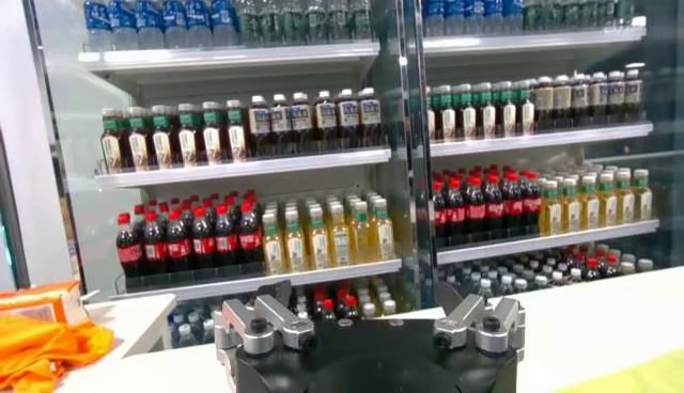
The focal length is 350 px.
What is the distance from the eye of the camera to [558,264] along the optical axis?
135.9 cm

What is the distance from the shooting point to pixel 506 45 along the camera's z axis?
1.169 metres

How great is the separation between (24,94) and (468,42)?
1.775 m

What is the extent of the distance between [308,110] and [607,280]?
87.1 centimetres

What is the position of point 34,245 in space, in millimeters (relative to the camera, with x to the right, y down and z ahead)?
(-1352, 189, 1534)

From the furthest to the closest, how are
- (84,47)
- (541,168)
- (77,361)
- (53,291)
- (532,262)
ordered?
(541,168) → (532,262) → (84,47) → (53,291) → (77,361)

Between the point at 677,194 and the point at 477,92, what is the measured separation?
798 millimetres

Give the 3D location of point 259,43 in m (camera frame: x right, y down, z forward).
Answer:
(-0.267, -0.510, 1.128)

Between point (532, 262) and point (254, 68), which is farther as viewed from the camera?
point (532, 262)

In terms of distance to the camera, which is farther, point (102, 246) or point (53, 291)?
point (102, 246)

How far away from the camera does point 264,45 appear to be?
3.648 ft

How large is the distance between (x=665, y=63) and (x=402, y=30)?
3.253ft

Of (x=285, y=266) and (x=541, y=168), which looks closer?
(x=285, y=266)

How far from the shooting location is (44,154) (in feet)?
4.925

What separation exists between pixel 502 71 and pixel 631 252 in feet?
2.947

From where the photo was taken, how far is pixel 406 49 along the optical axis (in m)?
0.997

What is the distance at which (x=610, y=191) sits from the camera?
4.182 feet

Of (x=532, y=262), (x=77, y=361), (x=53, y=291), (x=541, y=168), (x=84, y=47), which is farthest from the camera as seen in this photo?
(x=541, y=168)

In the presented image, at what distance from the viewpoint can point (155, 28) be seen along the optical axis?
3.563 ft

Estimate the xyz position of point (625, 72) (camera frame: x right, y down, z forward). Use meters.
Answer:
(1.075, -0.492, 1.323)

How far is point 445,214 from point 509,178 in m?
0.271

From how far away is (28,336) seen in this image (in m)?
0.566

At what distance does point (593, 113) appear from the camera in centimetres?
127.6
